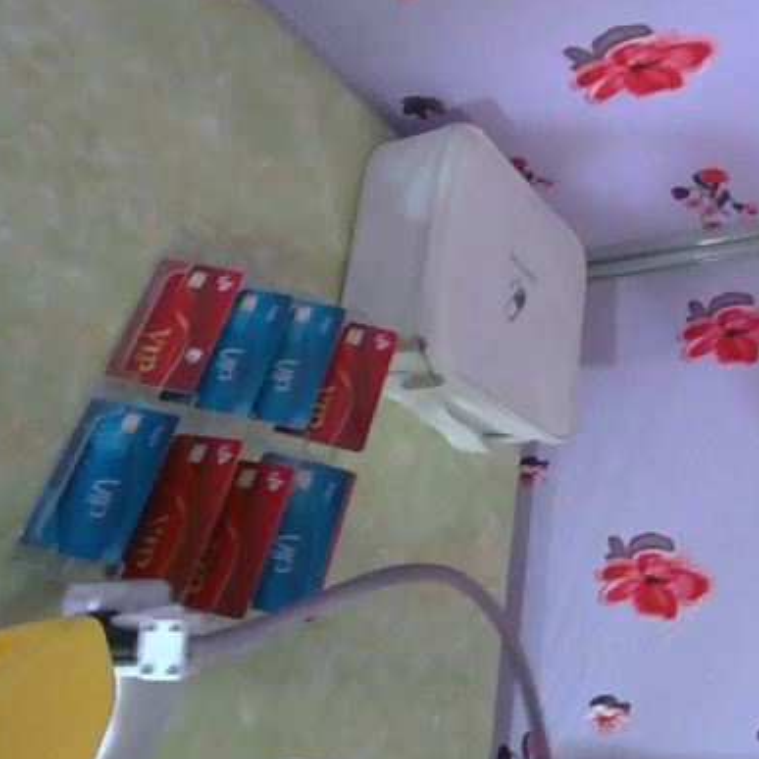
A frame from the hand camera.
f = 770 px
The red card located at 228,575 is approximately 3.2 cm in width.
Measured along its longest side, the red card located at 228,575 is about 8.3 cm.
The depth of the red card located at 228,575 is 40.5 cm.
